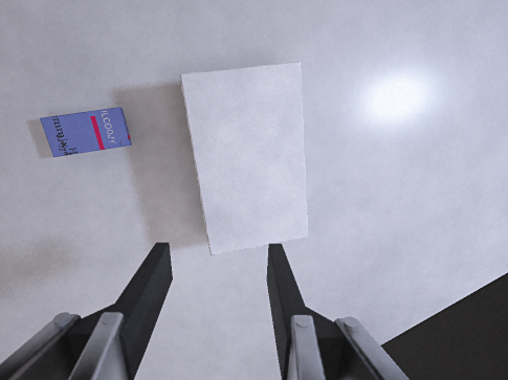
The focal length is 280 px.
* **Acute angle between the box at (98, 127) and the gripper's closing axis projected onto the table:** 9 degrees
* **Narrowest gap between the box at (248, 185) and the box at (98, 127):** 2 inches
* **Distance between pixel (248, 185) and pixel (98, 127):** 5 inches
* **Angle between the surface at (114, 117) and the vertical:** 89 degrees
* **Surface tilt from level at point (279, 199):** 0 degrees
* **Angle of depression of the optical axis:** 72 degrees
